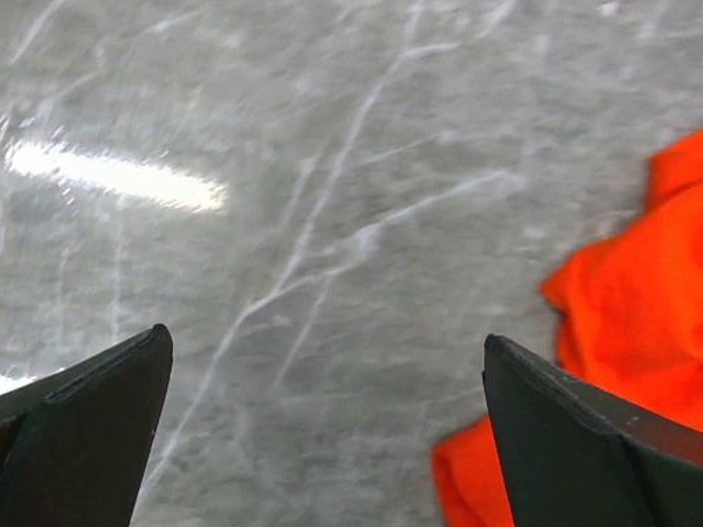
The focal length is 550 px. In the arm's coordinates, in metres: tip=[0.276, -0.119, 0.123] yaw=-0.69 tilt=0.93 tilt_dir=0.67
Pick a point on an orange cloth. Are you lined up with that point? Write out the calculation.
Orange cloth: pixel (675, 307)
Where the gripper would land, going straight down: (272, 322)
Gap right in the picture ~ 0.195 m
Gap up in the picture ~ 0.009 m
Picture right, in the arm's axes = (cos(yaw), sin(yaw)) = (cos(-0.69), sin(-0.69)) = (0.771, -0.637)
Picture up, in the arm's axes = (-sin(yaw), cos(yaw)) = (0.637, 0.771)
Move = gap right * picture right + gap up * picture up = 0.195 * (0.771, -0.637) + 0.009 * (0.637, 0.771) = (0.156, -0.117) m
New position = tip + move = (0.276, -0.119) + (0.156, -0.117) = (0.432, -0.236) m
Distance to move = sqrt(0.156**2 + (-0.117)**2) = 0.195 m
Lined up (within 0.02 m)? 0.195 >= 0.02, so no
